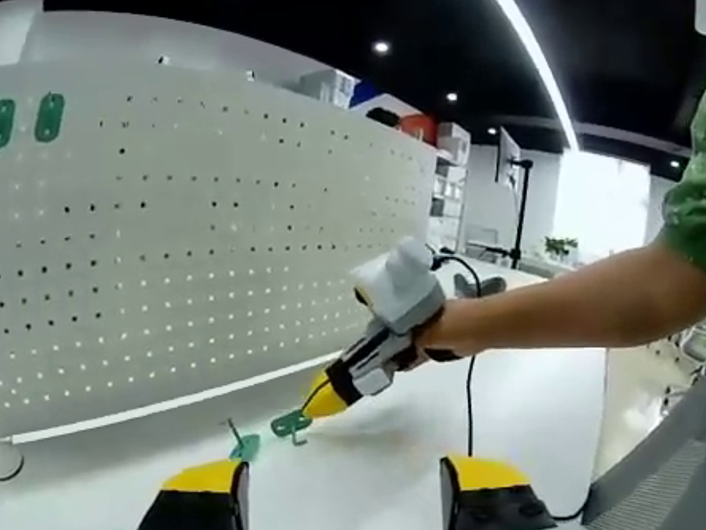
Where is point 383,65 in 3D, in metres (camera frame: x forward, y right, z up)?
(3.536, 0.381, 2.420)

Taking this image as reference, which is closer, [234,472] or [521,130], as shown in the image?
[234,472]

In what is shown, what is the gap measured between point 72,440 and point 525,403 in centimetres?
58.9

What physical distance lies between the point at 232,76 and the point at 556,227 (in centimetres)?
564.3

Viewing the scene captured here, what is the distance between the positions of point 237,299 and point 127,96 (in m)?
0.255

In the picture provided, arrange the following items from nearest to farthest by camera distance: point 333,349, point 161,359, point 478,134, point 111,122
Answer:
point 111,122 → point 161,359 → point 333,349 → point 478,134

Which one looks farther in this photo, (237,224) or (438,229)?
(438,229)

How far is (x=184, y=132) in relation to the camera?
0.283 metres

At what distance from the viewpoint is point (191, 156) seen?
294 millimetres

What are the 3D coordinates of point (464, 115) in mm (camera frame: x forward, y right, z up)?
(4716, 1743, 2392)

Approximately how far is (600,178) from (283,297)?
5.806 metres

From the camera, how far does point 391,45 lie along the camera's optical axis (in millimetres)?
3112

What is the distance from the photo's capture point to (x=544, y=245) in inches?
142.47

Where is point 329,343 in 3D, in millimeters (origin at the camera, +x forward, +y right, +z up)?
(502, -36, -120)

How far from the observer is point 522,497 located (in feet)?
0.220

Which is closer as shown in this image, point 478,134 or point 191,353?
point 191,353

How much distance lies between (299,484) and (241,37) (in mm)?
3382

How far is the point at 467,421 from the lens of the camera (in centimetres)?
37.5

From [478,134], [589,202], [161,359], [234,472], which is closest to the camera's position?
[234,472]

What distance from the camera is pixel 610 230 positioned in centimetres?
412.9

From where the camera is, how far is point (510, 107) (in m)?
4.219

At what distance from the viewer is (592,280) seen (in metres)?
0.238

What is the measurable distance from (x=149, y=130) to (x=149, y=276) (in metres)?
0.143
